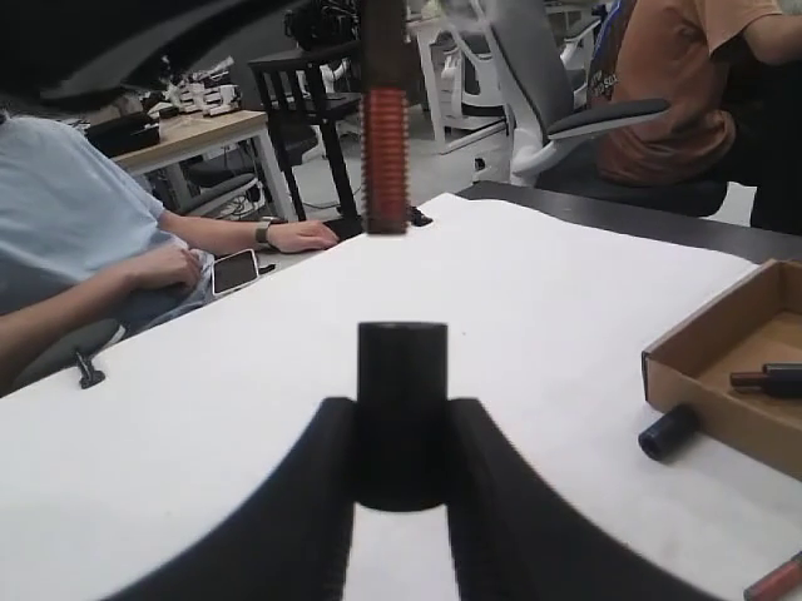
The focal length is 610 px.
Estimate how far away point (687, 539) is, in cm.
31.1
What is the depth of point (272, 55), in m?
2.10
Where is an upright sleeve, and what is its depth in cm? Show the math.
Pixel: (402, 402)
Edges: (398, 511), (404, 322)
Size in pixels = √((404 - 398)² + (511 - 322)²) = 189 px
Actual size ≈ 3.4 cm
Depth = focal length × actual size / size in pixels = 610 × 3.4 / 189 = 11.0 cm
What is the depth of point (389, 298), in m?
0.61
